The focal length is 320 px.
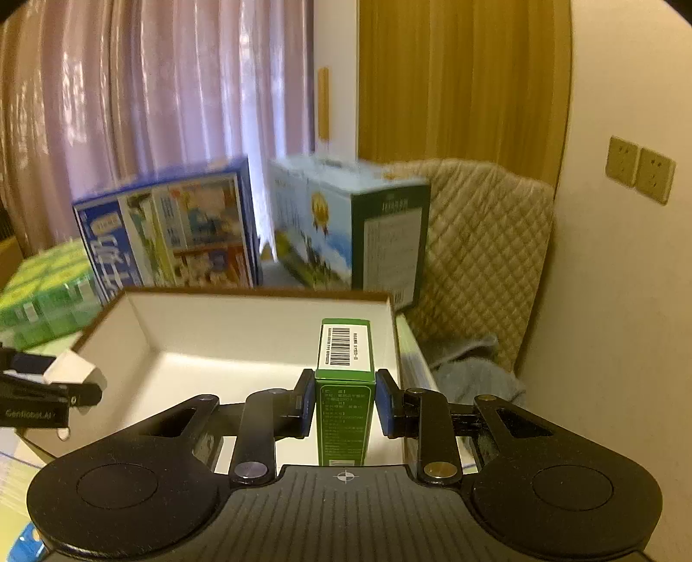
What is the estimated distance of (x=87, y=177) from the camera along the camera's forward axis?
3.528 ft

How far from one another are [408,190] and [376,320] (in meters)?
0.164

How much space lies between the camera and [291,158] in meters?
0.529

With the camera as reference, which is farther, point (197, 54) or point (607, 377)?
point (197, 54)

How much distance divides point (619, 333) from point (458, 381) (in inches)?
14.96

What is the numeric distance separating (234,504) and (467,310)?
0.696m

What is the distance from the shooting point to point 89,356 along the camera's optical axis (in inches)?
11.01

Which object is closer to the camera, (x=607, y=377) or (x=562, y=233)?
(x=607, y=377)

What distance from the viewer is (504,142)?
1.829 ft

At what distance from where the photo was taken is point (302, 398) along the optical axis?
3.93 inches

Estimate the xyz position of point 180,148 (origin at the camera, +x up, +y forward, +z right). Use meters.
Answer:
(0.661, 1.178, -0.725)

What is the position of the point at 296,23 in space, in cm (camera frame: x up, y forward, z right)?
(109.5, 92.8, -19.7)

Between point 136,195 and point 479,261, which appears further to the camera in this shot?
point 479,261

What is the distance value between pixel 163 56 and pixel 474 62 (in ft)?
3.982

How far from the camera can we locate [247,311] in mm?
358

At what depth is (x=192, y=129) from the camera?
43.95 inches

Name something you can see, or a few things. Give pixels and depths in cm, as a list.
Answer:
- green carton (345, 389): 12.5 cm

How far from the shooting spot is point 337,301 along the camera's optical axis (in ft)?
1.123
